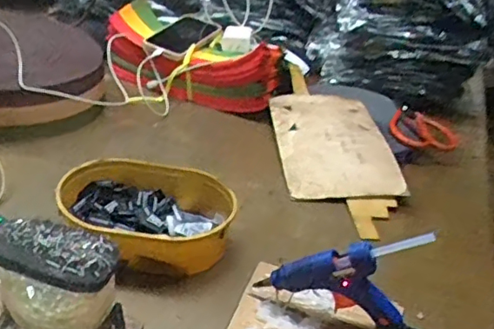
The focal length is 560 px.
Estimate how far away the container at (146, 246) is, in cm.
62.4
